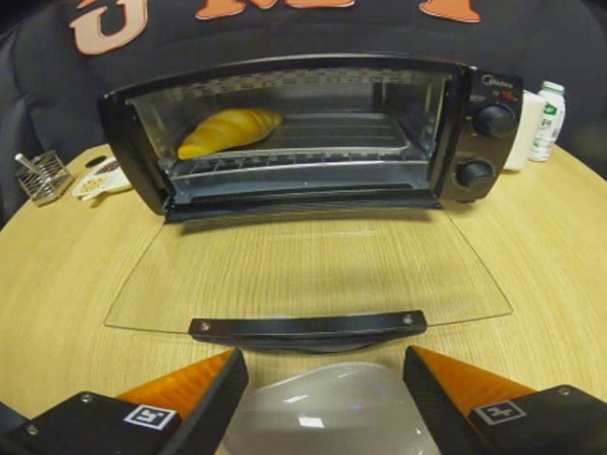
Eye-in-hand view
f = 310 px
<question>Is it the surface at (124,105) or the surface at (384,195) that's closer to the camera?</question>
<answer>surface at (124,105)</answer>
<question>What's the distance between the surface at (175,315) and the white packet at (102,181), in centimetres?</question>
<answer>39.5</answer>
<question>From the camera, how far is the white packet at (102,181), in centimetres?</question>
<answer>47.8</answer>
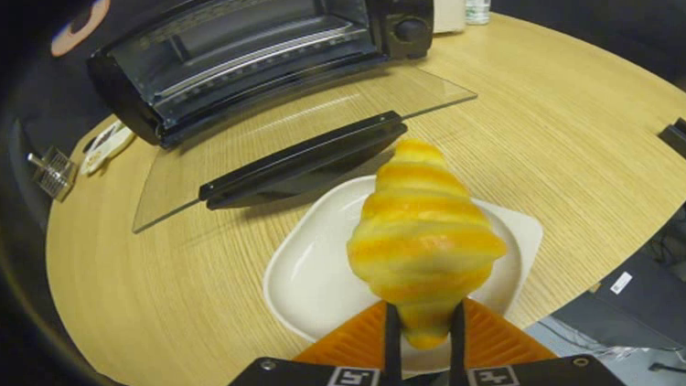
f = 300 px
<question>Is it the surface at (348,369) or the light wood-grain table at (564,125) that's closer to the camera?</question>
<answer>surface at (348,369)</answer>
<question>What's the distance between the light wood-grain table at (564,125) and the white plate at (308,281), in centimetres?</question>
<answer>26.5</answer>
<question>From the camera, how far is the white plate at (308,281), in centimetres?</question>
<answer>18.8</answer>
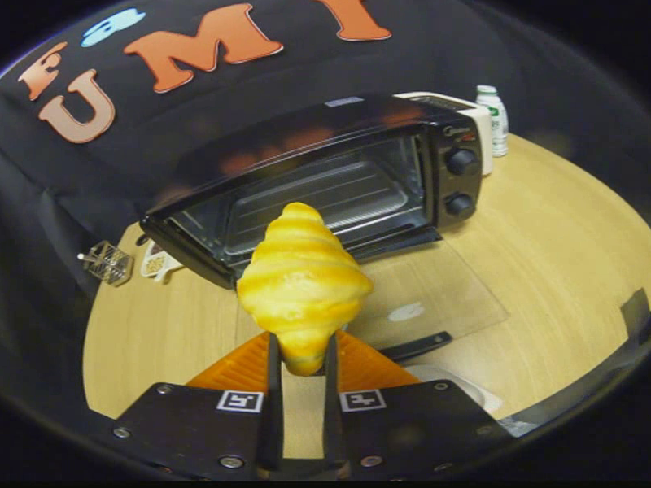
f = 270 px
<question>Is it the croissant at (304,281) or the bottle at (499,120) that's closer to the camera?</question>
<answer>croissant</answer>
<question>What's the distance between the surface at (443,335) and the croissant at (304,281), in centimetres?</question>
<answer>16.4</answer>
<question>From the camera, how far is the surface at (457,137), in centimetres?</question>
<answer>22.9</answer>
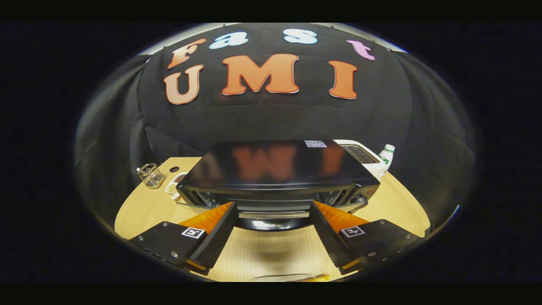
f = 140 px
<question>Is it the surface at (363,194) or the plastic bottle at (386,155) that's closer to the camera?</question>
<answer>surface at (363,194)</answer>
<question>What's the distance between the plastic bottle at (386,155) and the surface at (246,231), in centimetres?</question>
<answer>57.6</answer>
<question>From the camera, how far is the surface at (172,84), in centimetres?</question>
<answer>58.0</answer>
